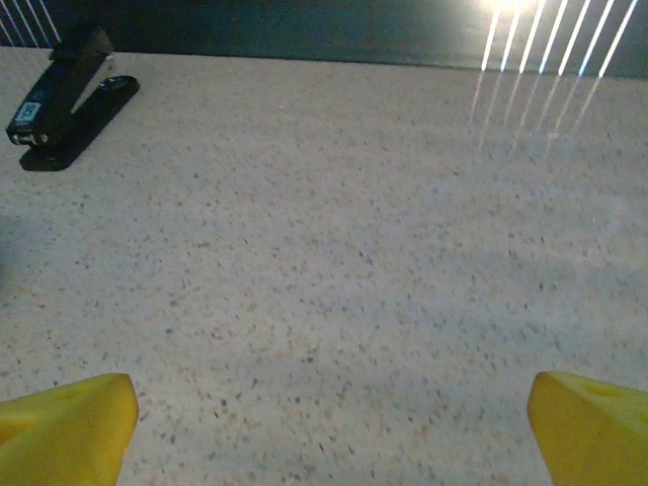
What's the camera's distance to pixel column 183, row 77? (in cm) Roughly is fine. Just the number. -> 42
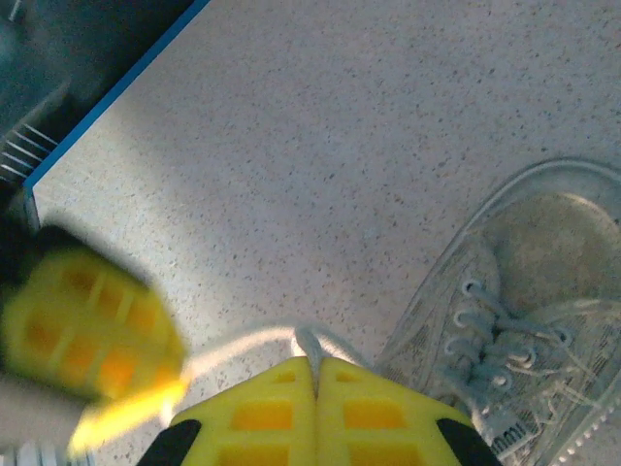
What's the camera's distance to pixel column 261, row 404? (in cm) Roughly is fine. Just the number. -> 7
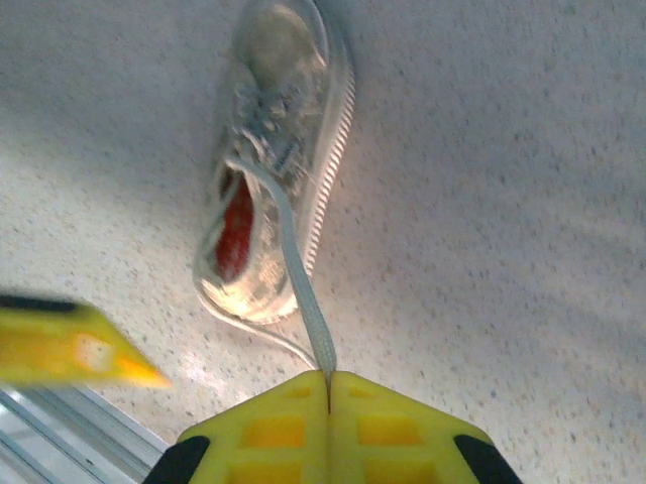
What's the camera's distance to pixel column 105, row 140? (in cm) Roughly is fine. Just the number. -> 37
